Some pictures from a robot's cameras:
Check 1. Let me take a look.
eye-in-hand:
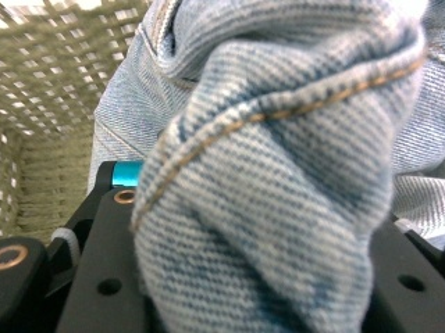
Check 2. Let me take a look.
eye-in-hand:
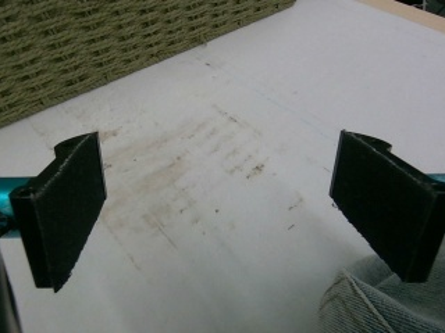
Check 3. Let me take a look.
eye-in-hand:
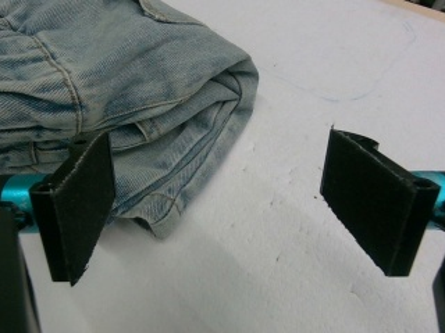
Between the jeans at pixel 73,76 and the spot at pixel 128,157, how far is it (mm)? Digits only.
59
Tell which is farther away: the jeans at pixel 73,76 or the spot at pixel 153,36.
spot at pixel 153,36
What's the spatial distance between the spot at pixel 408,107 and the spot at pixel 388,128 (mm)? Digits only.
33
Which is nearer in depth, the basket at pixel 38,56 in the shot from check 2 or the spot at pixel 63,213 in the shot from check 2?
spot at pixel 63,213 in the shot from check 2
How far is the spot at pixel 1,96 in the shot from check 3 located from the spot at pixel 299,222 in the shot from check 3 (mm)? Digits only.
159
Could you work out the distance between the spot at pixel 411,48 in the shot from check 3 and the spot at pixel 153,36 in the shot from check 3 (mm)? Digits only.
258
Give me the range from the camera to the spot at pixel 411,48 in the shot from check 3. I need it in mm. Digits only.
300
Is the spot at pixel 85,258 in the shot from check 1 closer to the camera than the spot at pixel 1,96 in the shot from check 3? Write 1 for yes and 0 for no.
1
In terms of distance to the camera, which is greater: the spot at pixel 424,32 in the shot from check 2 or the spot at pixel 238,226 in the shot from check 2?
spot at pixel 424,32 in the shot from check 2
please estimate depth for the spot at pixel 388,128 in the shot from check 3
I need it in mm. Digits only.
228
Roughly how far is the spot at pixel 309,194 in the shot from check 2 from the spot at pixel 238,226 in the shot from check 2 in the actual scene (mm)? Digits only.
51
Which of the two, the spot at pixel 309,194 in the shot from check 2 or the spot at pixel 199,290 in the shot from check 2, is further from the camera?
spot at pixel 309,194 in the shot from check 2
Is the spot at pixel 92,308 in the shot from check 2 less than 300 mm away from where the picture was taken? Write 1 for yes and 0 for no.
1
